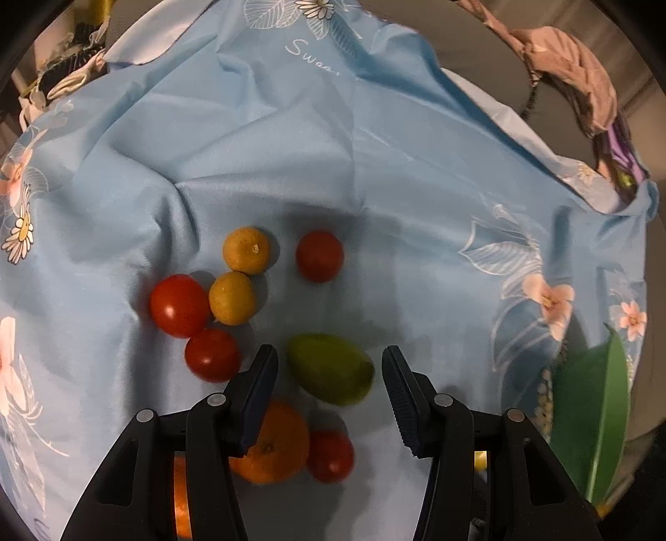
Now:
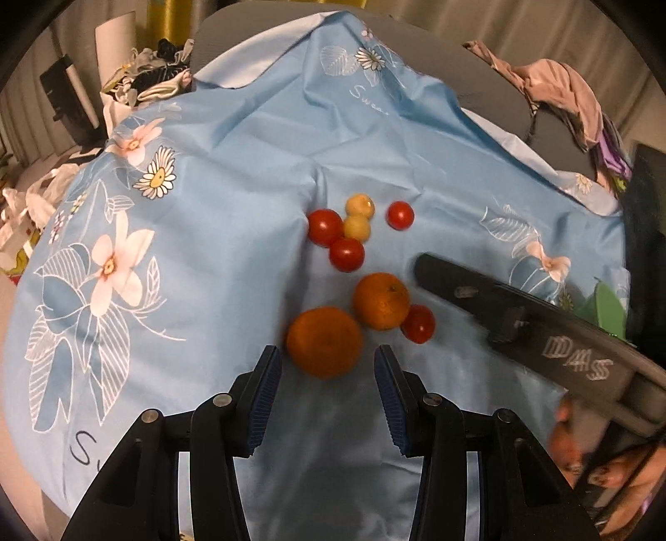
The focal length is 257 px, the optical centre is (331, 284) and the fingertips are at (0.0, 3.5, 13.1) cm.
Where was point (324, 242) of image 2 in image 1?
[181, 333]
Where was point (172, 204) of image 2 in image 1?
[30, 270]
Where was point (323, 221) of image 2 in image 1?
[170, 304]
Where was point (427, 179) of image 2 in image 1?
[377, 177]
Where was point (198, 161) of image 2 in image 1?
[44, 205]
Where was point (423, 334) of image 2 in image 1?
[336, 472]
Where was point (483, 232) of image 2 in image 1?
[461, 265]
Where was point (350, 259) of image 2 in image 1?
[215, 368]
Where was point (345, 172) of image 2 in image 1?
[220, 191]
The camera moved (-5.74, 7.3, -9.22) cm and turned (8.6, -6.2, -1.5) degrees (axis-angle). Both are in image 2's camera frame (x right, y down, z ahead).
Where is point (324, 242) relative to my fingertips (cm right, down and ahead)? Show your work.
In image 1: (181, 333)
Lens distortion: noticeable, but triangulation still works here
With the camera's turn undone = (181, 333) rotated by (-8.6, 6.2, 1.5) degrees = (210, 367)
Disparity in y = 367 − 242 = 125 px
Pixels from centre = 367 − 284 = 83 px
Depth = (focal length × move down − pixels from centre × move ahead) / disparity = (257 × 7.3 − 83 × (-9.22)) / 125 = (1876.1 − (-765.26)) / 125 = 2641.36 / 125 = 21.1 cm
Right of the camera = (x − centre x) × depth / focal length = (324 − 331) × 21.1 / 257 = -0.6 cm
Down from the camera = (y − centre y) × depth / focal length = (242 − 284) × 21.1 / 257 = -3.4 cm
Offset = (right, down, depth) − fingertips = (-0.6, -3.4, 21.1) − (0.0, 3.5, 13.1) = (-0.6, -6.9, 8.0) cm
Would closing now pinch that exact spot? no
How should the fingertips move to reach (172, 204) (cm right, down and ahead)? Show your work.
In image 1: (30, 270)
Lens distortion: noticeable, but triangulation still works here
With the camera's turn undone = (30, 270) rotated by (-8.6, 6.2, 1.5) degrees = (88, 301)
Disparity in y = 301 − 204 = 97 px
Pixels from centre = 301 − 284 = 17 px
Depth = (focal length × move down − pixels from centre × move ahead) / disparity = (257 × 7.3 − 17 × (-9.22)) / 97 = (1876.1 − (-156.74)) / 97 = 2032.84 / 97 = 21.0 cm
Right of the camera ≈ -15.7 cm
Down from the camera ≈ -8.0 cm
Offset = (right, down, depth) − fingertips = (-15.7, -8.0, 21.0) − (0.0, 3.5, 13.1) = (-15.7, -11.5, 7.9) cm
Would closing now pinch that exact spot? no
